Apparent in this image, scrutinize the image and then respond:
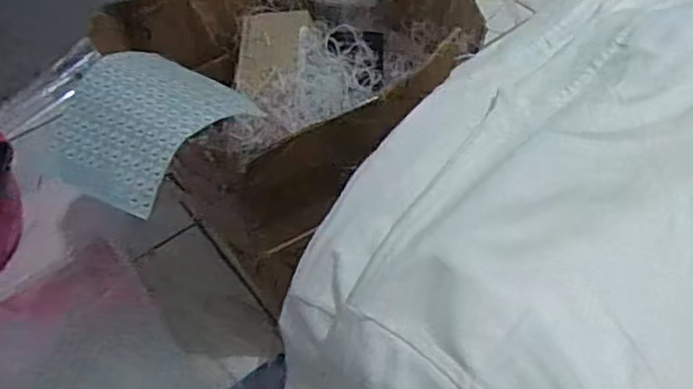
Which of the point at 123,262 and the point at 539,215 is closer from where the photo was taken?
the point at 539,215

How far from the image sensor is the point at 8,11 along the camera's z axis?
0.902 meters

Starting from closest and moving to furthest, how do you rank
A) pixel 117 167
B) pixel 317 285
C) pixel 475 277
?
pixel 475 277 → pixel 317 285 → pixel 117 167

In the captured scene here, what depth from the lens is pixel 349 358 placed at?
37.9 centimetres

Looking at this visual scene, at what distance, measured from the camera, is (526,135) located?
0.381 meters

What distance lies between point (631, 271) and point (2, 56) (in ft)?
2.799

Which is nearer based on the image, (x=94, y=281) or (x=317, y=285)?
(x=317, y=285)

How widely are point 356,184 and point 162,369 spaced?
364 mm

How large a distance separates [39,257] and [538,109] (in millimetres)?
657

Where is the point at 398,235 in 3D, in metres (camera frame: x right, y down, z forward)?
(0.032, 0.024, 0.376)

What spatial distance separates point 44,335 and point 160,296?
0.129 metres

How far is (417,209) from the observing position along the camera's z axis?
0.385 metres

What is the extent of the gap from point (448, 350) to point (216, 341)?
1.391 ft

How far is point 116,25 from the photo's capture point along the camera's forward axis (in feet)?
2.067

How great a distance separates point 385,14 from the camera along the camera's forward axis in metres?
0.751

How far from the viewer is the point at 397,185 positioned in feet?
1.322

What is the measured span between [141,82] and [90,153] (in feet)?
0.229

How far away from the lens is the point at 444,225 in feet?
1.202

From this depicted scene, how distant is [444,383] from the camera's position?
1.094 feet

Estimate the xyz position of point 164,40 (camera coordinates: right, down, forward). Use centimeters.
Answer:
(-17.8, -15.5, 67.3)

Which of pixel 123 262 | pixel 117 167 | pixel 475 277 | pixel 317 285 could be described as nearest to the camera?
pixel 475 277

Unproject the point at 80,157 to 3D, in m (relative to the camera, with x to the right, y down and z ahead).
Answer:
(-0.206, -0.030, 0.540)
